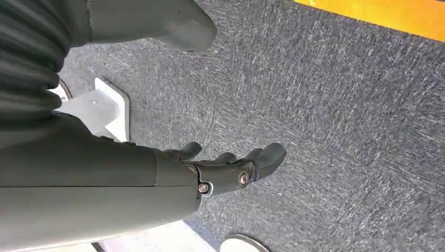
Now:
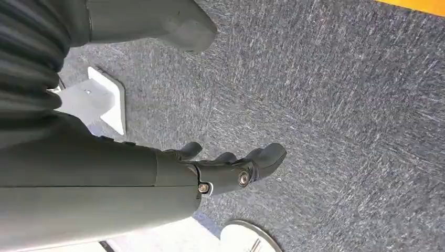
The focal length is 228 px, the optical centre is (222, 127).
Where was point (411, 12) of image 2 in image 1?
[408, 36]
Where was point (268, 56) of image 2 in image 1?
[270, 73]
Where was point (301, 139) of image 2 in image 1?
[302, 155]
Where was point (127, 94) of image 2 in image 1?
[132, 105]
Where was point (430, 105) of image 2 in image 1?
[429, 125]
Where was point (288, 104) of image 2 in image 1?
[289, 120]
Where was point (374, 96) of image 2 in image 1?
[374, 115]
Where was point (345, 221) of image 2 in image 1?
[346, 239]
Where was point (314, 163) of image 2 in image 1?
[314, 179]
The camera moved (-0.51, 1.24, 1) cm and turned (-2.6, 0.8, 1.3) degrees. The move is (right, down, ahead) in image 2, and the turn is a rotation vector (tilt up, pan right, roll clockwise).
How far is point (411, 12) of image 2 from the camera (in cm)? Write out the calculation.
Match in image 1: (408, 36)
Lens distortion: small
Corrected for the turn = (408, 36) rotated by (2.6, -0.8, -1.3) degrees = (404, 21)
Disparity in y = 21 - 12 = 9 px, too small to triangulate
Estimated depth ≈ 44.4 cm
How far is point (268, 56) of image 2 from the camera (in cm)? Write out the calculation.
Match in image 1: (270, 73)
Lens distortion: small
Corrected for the turn = (270, 73) rotated by (2.6, -0.8, -1.3) degrees = (266, 61)
Disparity in y = 61 - 56 = 5 px, too small to triangulate
Estimated depth ≈ 64.8 cm
